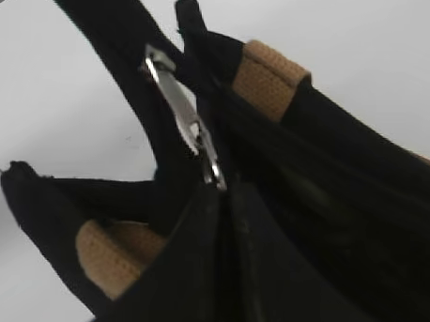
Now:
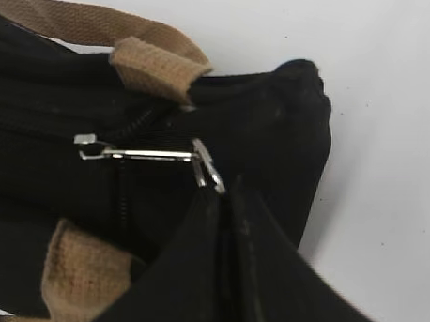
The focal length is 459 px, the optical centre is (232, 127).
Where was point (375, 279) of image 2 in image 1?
out of view
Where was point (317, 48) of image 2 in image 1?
out of view
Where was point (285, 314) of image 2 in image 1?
on the gripper
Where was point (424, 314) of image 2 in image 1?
out of view
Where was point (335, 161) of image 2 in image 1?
out of view
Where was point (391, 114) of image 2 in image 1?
out of view
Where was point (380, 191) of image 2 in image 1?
out of view
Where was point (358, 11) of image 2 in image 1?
out of view
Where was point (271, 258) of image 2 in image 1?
on the gripper
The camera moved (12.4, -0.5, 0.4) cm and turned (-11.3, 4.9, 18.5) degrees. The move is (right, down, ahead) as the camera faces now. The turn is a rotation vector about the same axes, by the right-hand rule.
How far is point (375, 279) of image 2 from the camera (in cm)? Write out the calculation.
Match in image 1: out of view, so can't triangulate
Depth ≈ 26.8 cm
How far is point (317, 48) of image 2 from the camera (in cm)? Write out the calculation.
Match in image 1: out of view, so can't triangulate
Depth ≈ 31.0 cm
